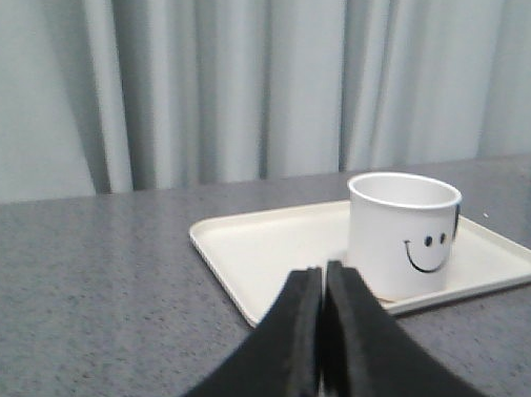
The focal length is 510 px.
For a person standing where the camera is and facing the same way, which hand, right or left, is farther from the white mug? left
In normalised coordinates running from -1 at the left edge to +1 at the right edge, is the white mug's horizontal coordinate negative or positive? positive
